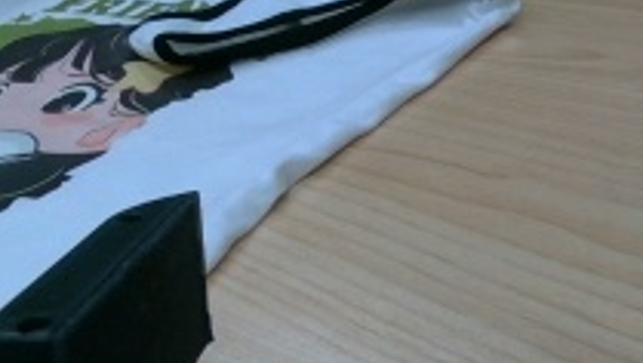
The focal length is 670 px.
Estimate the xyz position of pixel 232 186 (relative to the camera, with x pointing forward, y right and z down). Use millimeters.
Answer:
(219, -28, 2)

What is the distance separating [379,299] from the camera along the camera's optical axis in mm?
176

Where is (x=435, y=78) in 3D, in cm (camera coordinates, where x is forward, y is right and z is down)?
(26.6, 4.6, -4.2)

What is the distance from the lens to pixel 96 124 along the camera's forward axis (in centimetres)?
27.5

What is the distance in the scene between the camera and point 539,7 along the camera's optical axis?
31.4 centimetres

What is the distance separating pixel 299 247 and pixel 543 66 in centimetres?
13.6

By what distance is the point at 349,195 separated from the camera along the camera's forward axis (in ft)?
0.706

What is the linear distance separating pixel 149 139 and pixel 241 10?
93 mm

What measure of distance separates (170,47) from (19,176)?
80mm

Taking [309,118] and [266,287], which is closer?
[266,287]

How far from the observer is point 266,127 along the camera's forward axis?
0.251 meters

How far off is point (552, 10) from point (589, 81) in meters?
0.072

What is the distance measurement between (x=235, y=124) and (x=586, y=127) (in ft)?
0.423

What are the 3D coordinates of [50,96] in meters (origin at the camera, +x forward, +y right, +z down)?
(0.303, -0.115, -0.036)

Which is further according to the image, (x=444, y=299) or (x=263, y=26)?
(x=263, y=26)

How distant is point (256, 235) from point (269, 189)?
1.7 cm

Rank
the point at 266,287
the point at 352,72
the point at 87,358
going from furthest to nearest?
1. the point at 352,72
2. the point at 266,287
3. the point at 87,358

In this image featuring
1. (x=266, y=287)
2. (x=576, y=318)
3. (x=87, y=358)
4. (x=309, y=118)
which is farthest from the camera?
(x=309, y=118)

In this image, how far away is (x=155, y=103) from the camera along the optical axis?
283 mm

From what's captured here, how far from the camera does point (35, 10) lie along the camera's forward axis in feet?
1.308

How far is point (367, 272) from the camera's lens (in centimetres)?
18.6

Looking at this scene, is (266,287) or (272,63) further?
(272,63)

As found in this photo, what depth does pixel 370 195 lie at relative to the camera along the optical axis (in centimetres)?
21.3
